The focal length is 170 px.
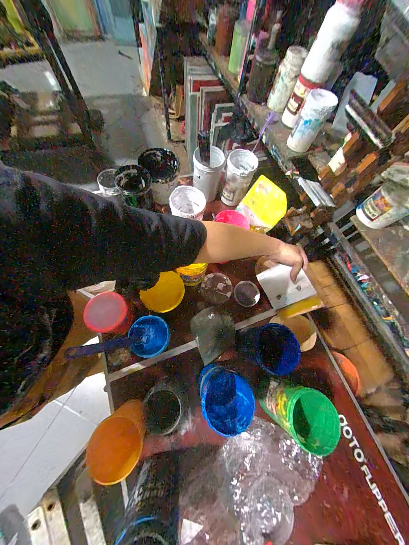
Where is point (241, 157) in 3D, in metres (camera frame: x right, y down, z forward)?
(0.122, -0.384, 0.572)

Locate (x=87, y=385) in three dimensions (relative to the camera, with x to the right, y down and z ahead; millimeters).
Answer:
(-682, 662, 1003)

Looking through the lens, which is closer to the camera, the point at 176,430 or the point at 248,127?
the point at 176,430

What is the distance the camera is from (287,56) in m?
0.638

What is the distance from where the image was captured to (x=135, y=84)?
1737 mm

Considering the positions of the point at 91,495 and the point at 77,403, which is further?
the point at 77,403

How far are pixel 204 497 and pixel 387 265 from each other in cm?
76.1

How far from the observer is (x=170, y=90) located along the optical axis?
54.71 inches

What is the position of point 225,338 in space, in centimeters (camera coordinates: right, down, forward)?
(5.7, 18.1, 47.5)

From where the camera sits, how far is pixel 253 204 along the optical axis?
1.716ft

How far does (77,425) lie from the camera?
98.3cm

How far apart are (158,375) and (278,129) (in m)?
1.034

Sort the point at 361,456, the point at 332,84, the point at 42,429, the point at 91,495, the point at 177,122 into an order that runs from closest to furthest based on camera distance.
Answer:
the point at 91,495
the point at 361,456
the point at 332,84
the point at 42,429
the point at 177,122

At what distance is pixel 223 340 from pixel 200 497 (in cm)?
30.4

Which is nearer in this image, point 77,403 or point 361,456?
point 361,456

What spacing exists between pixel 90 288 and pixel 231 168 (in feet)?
1.690

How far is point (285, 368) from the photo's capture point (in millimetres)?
429

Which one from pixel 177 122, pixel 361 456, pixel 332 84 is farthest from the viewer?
pixel 177 122

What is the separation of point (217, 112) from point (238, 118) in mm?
261

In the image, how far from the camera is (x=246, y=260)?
21.45 inches

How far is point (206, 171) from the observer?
52.0cm

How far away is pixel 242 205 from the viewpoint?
0.520 m

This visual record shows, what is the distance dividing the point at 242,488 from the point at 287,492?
9.2 cm
